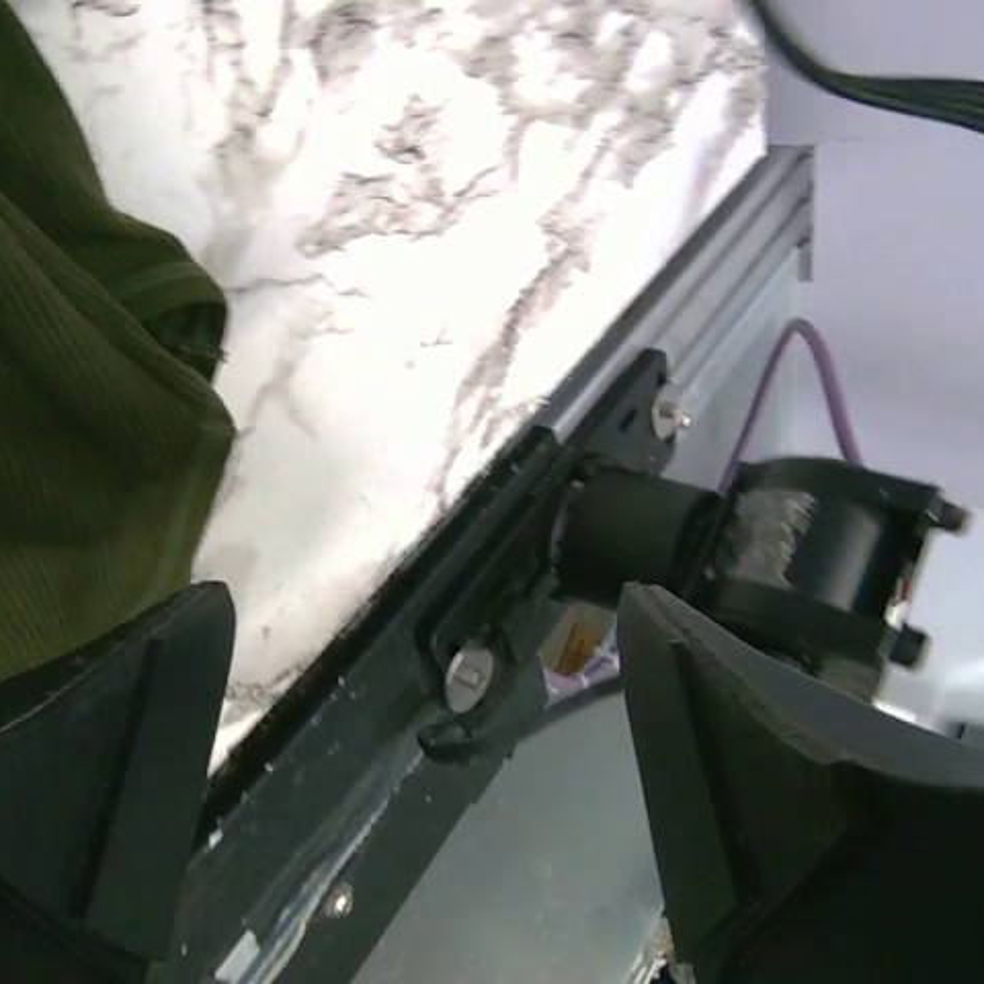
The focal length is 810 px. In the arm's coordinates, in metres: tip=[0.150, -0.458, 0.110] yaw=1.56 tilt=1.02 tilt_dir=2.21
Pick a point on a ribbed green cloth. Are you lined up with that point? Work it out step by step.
Ribbed green cloth: at (17, 431)
Where the gripper would land if lowered vertically: (208, 527)
Error right in the image ≈ -0.037 m
Error up in the image ≈ 0.030 m
Image right, in the arm's axes = (cos(yaw), sin(yaw)) = (cos(1.56), sin(1.56)) = (0.011, 1.000)
Image up, in the arm's axes = (-sin(yaw), cos(yaw)) = (-1.000, 0.011)
Move = error right * image right + error up * image up = -0.037 * (0.011, 1.000) + 0.030 * (-1.000, 0.011) = (-0.030, -0.037) m
Goal = tip + move = (0.150, -0.458) + (-0.030, -0.037) = (0.120, -0.495) m
Distance to move = sqrt((-0.030)^2 + (-0.037)^2) = 0.048 m
Lined up (within 0.02 m)? 0.048 >= 0.02, so no
